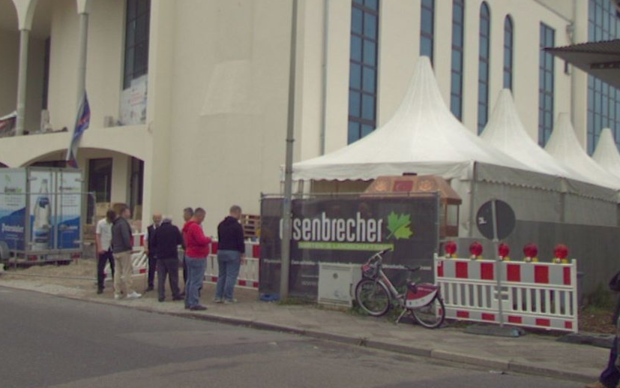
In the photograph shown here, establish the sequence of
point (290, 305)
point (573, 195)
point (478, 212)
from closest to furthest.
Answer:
point (290, 305), point (478, 212), point (573, 195)

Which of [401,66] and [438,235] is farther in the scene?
[401,66]

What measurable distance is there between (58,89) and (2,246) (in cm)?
1390

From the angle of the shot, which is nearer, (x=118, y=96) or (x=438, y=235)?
(x=438, y=235)

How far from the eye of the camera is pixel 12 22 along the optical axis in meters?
35.8

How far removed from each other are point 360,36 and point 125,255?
491 inches

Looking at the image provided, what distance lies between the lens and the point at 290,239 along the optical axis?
1378 cm

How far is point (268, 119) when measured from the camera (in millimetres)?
21896

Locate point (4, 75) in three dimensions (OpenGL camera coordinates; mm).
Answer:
(-16175, 6115, -37927)

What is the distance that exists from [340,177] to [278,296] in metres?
4.54

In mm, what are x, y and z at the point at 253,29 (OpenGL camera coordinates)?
(-1720, 4812, -22411)

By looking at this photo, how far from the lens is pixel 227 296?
13.6 metres

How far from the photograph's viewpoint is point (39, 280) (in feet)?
56.1

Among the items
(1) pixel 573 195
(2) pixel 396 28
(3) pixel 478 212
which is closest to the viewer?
(3) pixel 478 212

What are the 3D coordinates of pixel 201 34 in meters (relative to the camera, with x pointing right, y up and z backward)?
(-3.51, 4.96, -23.71)

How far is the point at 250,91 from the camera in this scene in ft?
72.6

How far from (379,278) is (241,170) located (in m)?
10.3

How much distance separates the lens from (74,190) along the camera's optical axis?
18978 millimetres

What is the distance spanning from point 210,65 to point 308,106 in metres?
4.03

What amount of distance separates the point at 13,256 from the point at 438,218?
11473mm

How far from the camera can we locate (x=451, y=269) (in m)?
12.0

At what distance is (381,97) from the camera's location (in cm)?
2467

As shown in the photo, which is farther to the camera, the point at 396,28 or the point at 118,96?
the point at 118,96
